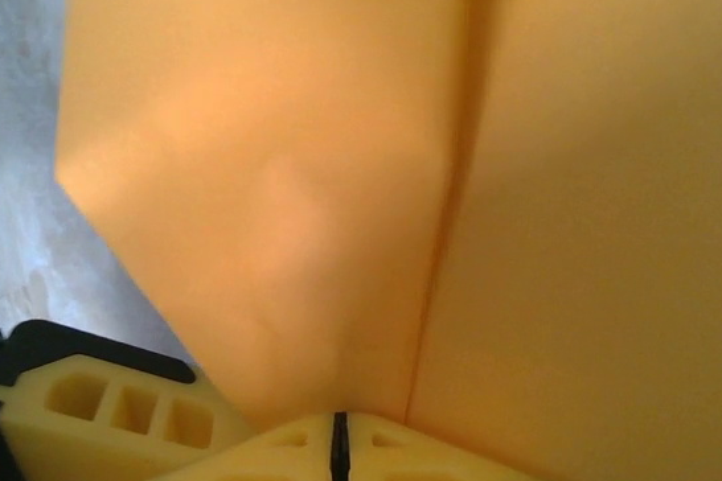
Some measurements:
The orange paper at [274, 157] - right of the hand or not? Nope.
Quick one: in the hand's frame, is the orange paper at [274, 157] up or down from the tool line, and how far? Up by 0.047 m.
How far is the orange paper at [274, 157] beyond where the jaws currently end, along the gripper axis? About 0.016 m.
